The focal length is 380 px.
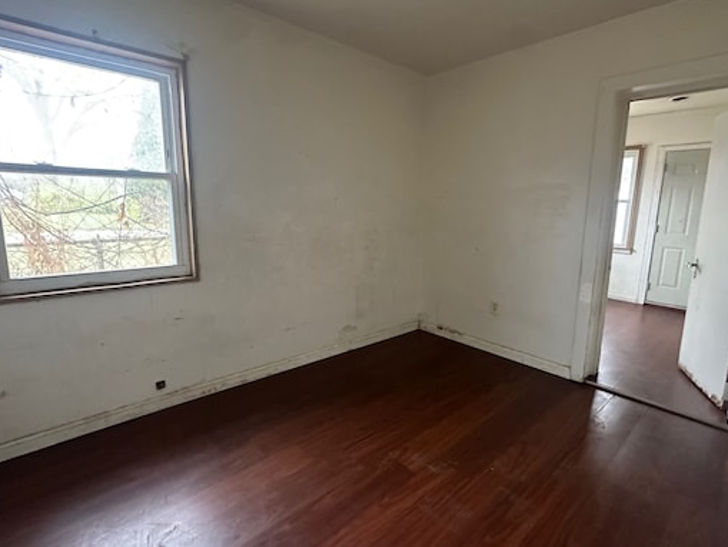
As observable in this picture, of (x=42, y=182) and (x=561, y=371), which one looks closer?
(x=42, y=182)

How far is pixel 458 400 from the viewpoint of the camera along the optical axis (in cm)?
263

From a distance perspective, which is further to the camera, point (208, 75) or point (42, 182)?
point (208, 75)

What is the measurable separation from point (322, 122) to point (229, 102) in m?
0.74

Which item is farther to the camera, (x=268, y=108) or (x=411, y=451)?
(x=268, y=108)

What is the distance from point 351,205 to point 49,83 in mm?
2022

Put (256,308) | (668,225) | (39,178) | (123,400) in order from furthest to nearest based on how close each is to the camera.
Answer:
(668,225) > (256,308) > (123,400) > (39,178)

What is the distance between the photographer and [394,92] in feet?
11.3

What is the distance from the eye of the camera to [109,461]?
2.03 m

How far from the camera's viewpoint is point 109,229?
87.3 inches

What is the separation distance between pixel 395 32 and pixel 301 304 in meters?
2.18

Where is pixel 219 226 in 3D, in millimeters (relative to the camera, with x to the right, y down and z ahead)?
(-955, -315, 2566)

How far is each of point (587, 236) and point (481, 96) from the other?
4.95 feet

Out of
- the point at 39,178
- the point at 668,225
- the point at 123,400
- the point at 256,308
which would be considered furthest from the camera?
the point at 668,225

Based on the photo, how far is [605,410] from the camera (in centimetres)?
249

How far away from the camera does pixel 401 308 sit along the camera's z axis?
391 centimetres

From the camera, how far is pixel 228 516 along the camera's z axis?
168 centimetres

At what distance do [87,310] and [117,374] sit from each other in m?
0.42

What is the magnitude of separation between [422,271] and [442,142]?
131 cm

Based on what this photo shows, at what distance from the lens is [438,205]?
3745 mm

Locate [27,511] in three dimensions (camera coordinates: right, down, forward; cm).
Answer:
(-144, 102, 172)

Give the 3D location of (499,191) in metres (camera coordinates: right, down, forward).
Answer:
(1.19, -0.72, 3.24)

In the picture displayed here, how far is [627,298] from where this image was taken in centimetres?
528
